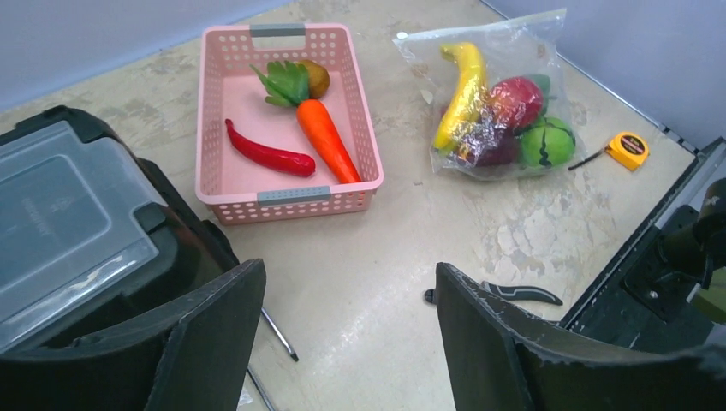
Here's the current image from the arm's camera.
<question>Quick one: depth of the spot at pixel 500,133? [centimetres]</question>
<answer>49.6 centimetres.</answer>
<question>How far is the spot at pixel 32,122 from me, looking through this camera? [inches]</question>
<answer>10.7 inches.</answer>
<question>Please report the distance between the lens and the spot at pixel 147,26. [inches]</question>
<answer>23.1 inches.</answer>
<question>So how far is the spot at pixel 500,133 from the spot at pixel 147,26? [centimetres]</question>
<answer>57.3 centimetres.</answer>
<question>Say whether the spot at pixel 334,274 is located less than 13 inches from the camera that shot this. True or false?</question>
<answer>False.</answer>
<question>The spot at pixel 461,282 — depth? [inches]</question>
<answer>4.6 inches.</answer>
